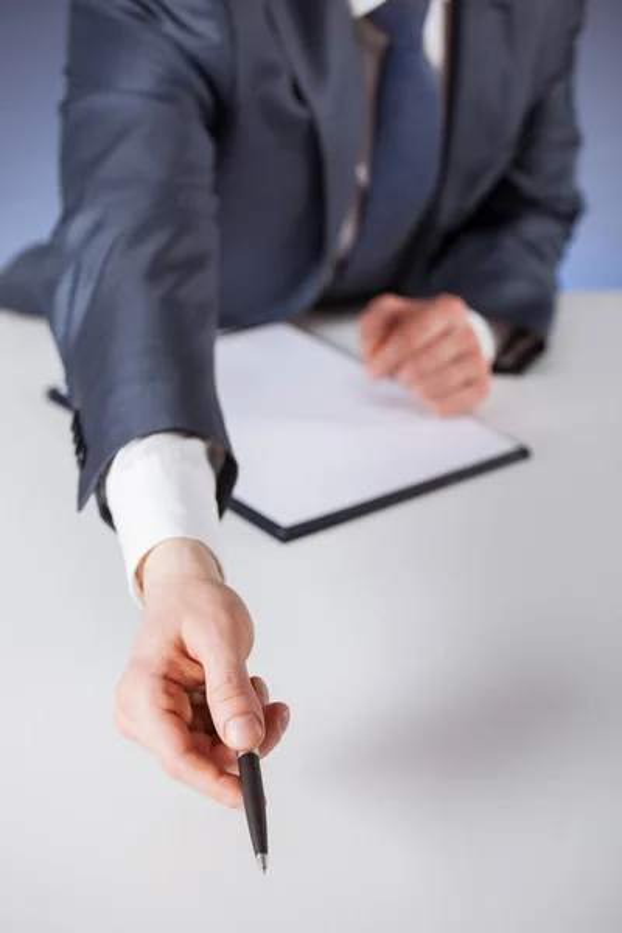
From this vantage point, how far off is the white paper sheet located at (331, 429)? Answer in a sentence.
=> Along the camera's viewing axis, the white paper sheet located at (331, 429) is 159.1 cm out.
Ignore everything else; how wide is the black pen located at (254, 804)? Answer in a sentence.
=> The width of the black pen located at (254, 804) is 1.1 cm.
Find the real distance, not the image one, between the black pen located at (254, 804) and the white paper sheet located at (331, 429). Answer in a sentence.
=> The actual distance between the black pen located at (254, 804) and the white paper sheet located at (331, 429) is close to 57.1 cm.
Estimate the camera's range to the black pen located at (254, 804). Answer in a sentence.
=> The distance between the lens and the black pen located at (254, 804) is 106.1 cm.
